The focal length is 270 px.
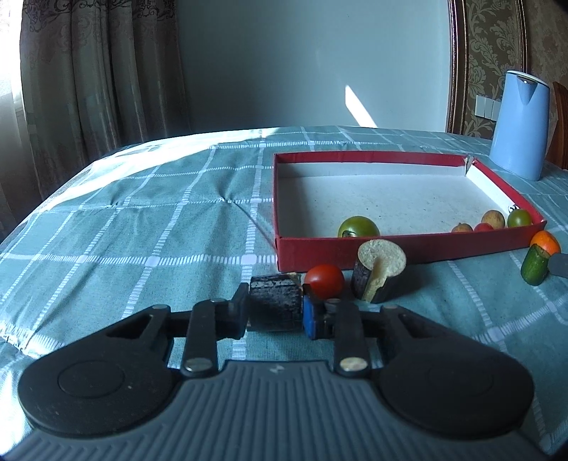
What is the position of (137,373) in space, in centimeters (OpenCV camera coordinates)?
(-3.5, 3.7, 5.2)

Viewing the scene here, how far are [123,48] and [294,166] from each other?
2.841 feet

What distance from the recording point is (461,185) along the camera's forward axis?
314 millimetres

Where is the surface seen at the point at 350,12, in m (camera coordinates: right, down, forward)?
(0.299, -0.853, 0.777)

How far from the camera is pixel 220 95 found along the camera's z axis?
109.8 centimetres

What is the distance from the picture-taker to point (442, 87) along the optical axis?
809mm

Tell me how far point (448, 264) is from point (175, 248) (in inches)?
9.61

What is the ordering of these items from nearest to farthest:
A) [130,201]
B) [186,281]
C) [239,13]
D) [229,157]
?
[186,281] < [130,201] < [229,157] < [239,13]

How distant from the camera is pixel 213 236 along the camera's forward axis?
0.24m

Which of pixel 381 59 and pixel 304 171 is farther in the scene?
pixel 381 59

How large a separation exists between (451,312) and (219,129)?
48.31 inches

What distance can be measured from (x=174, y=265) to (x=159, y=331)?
0.469 ft

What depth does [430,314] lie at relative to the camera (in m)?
0.15

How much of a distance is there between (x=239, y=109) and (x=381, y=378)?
1.22m

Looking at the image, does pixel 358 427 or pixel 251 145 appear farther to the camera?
pixel 251 145

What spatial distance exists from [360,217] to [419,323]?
13.3 centimetres

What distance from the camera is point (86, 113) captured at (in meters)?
0.62

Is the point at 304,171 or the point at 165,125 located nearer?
the point at 304,171

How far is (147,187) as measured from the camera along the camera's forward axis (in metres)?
0.35

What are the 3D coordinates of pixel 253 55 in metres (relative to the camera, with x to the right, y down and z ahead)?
(-0.098, -0.731, 0.972)

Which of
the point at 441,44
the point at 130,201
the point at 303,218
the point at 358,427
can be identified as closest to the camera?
the point at 358,427

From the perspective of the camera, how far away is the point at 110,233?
25.3 cm

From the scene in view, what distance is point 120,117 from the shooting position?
0.80m
